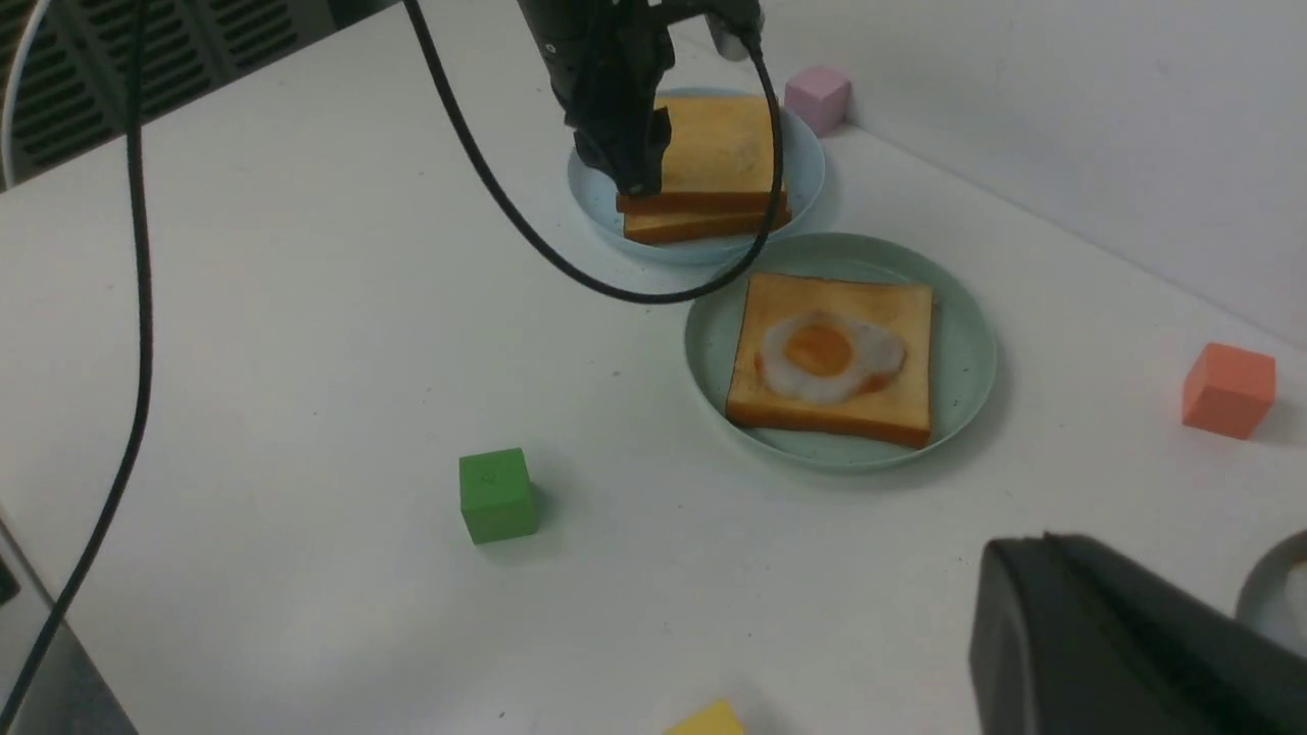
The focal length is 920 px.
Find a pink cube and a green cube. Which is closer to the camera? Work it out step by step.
Pink cube: at (819, 88), depth ~ 69.7 cm
Green cube: at (496, 501), depth ~ 48.3 cm
Compare the depths: 48.3 < 69.7
Closer to the camera: green cube
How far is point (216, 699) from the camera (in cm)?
45.7
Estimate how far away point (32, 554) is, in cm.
51.0
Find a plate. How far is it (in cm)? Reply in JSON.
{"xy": [841, 256], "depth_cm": 62.3}
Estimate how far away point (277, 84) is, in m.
0.790
